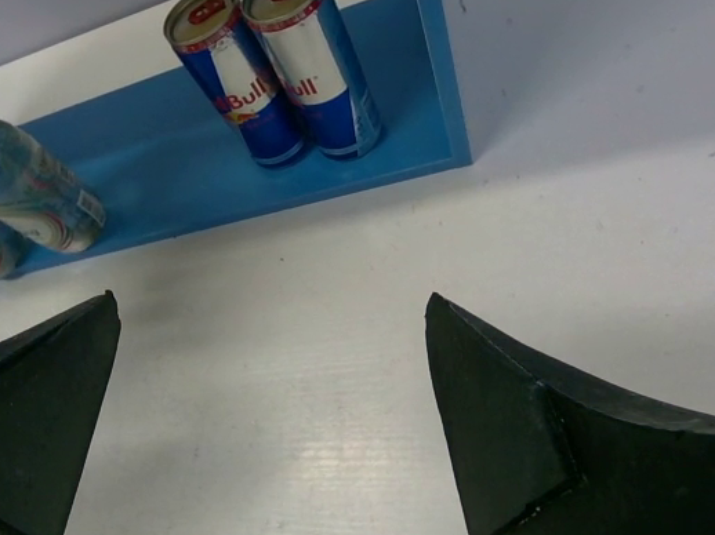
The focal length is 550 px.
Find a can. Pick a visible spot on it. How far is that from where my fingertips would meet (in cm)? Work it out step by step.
Where the fingertips would meet: pixel (269, 311), depth ~ 14.9 cm
Can: pixel (291, 8), depth ~ 29.7 cm
Forward = object depth - fingertip depth = 29.7 - 14.9 = 14.8 cm
Right of the fingertips ~ 0.7 cm
Down from the fingertips ~ -14.8 cm
Straight-line distance = sqrt(forward**2 + right**2 + down**2) = sqrt(14.8**2 + 0.7**2 + (-14.8)**2) = 20.9 cm
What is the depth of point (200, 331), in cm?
39.4
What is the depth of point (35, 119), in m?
0.604
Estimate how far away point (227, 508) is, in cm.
32.6
